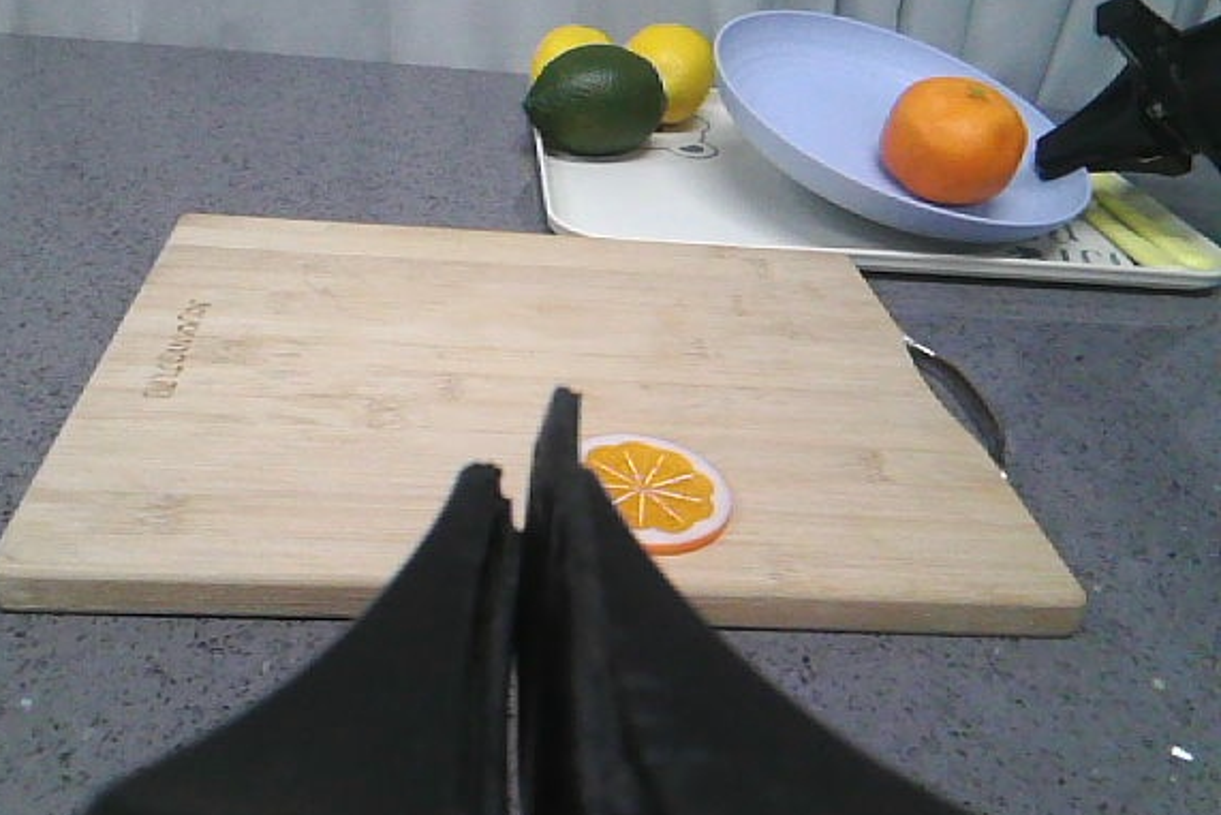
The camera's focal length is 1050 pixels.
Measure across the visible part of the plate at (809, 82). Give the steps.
Real size ≈ 22.0 cm
Opposite edges: (717, 54), (1080, 210)
Apparent size = √((1080 - 717)² + (210 - 54)²) = 395 px
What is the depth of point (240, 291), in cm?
44.4
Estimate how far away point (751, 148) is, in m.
0.701
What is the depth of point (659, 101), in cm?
64.6
